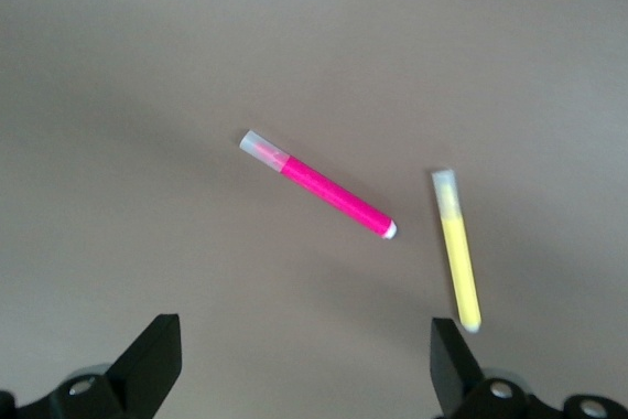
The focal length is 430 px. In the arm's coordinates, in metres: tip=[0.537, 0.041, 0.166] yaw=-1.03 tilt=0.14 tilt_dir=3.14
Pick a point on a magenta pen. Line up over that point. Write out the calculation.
Magenta pen: at (318, 186)
Where the gripper would land: (336, 203)
Gap right in the picture ≈ -0.013 m
Gap up in the picture ≈ 0.012 m
Picture right, in the arm's axes = (cos(yaw), sin(yaw)) = (cos(-1.03), sin(-1.03)) = (0.515, -0.857)
Picture up, in the arm's axes = (-sin(yaw), cos(yaw)) = (0.857, 0.515)
Move = gap right · picture right + gap up · picture up = -0.013 · (0.515, -0.857) + 0.012 · (0.857, 0.515) = (0.004, 0.017) m
Goal = tip + move = (0.537, 0.041) + (0.004, 0.017) = (0.541, 0.058) m
Length of the move = √(0.004² + 0.017²) = 0.017 m
Already lined up (within 0.02 m)? 0.017 < 0.02, so yes
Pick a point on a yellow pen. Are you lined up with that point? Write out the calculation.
Yellow pen: at (457, 251)
Where the gripper would land: (336, 203)
Gap right in the picture ≈ 0.091 m
Gap up in the picture ≈ -0.038 m
Picture right, in the arm's axes = (cos(yaw), sin(yaw)) = (cos(-1.03), sin(-1.03)) = (0.515, -0.857)
Picture up, in the arm's axes = (-sin(yaw), cos(yaw)) = (0.857, 0.515)
Move = gap right · picture right + gap up · picture up = 0.091 · (0.515, -0.857) + (-0.038) · (0.857, 0.515) = (0.014, -0.098) m
Goal = tip + move = (0.537, 0.041) + (0.014, -0.098) = (0.551, -0.057) m
Length of the move = √(0.014² + (-0.098)²) = 0.099 m
Lined up (within 0.02 m)? 0.099 ≥ 0.02, so no
